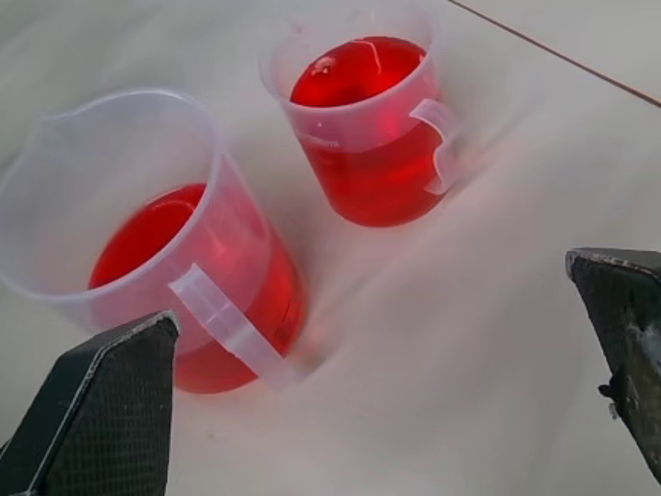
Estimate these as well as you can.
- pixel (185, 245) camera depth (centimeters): 18.8
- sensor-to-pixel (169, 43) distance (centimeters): 41.2
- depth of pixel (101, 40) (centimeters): 43.4
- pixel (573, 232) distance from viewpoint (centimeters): 26.0
